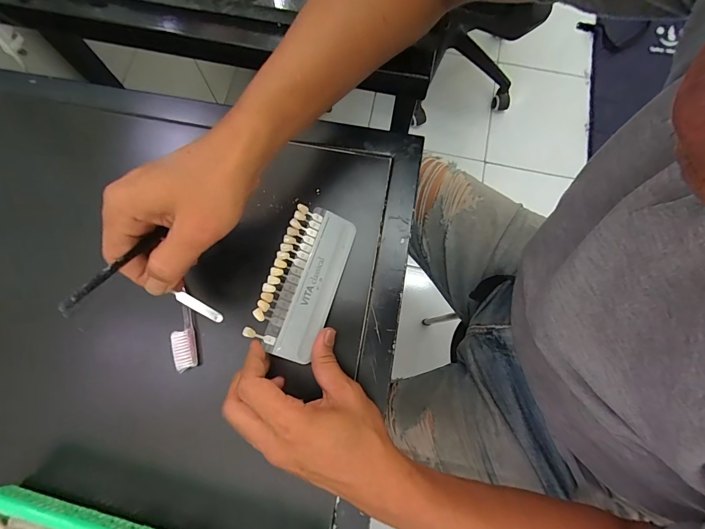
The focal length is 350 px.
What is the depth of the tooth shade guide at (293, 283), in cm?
33.8
